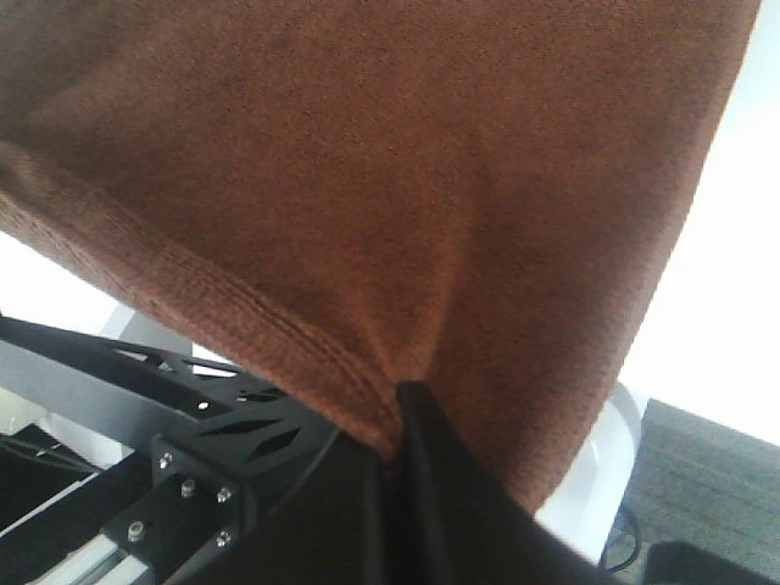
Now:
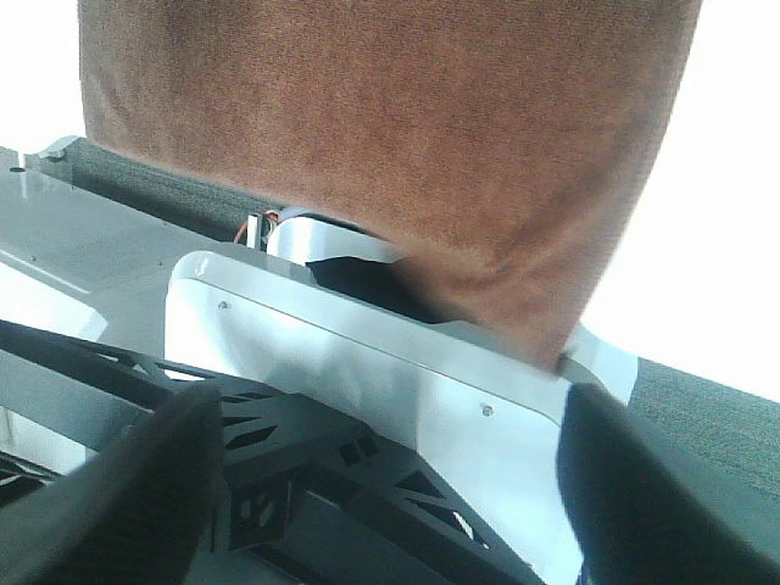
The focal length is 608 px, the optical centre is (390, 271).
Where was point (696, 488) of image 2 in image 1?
on the gripper
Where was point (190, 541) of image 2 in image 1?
on the gripper
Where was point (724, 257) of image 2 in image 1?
[742, 310]
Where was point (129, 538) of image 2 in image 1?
on the gripper
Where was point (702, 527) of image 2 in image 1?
on the gripper
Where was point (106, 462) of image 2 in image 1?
on the gripper
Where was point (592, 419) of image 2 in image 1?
on the gripper
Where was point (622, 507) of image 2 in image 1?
on the gripper
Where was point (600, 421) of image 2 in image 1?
on the gripper
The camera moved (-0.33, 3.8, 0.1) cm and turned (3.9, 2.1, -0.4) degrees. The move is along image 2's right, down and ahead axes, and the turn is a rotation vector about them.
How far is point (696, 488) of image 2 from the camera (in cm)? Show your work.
Same point in image 1: it moves with the camera, so can't triangulate
Depth by eye ≈ 8.2 cm
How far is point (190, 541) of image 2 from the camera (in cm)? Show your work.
Same point in image 1: it moves with the camera, so can't triangulate
Depth by eye ≈ 10.4 cm
